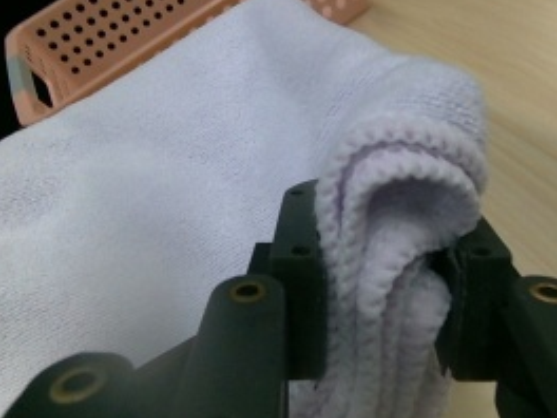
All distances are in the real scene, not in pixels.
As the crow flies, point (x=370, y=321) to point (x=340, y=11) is 35.9 centimeters.
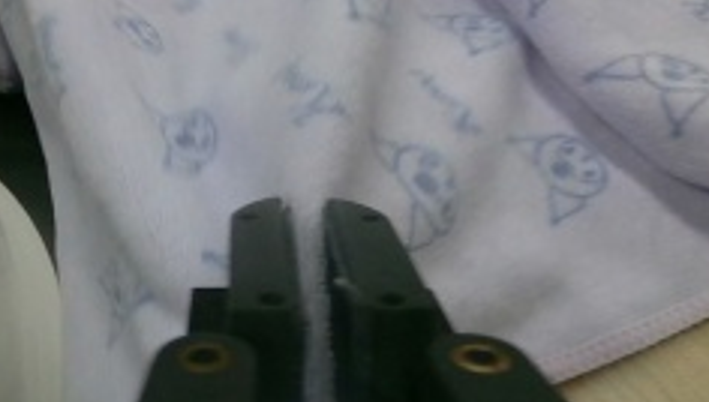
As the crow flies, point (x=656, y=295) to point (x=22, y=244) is 22.9 centimeters.
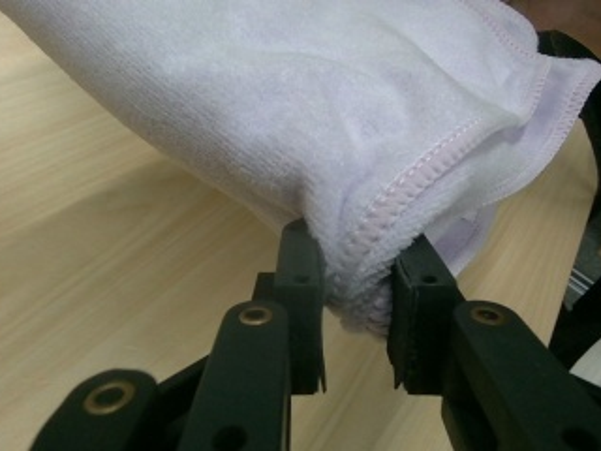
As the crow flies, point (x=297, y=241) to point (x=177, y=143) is 4.7 centimeters.
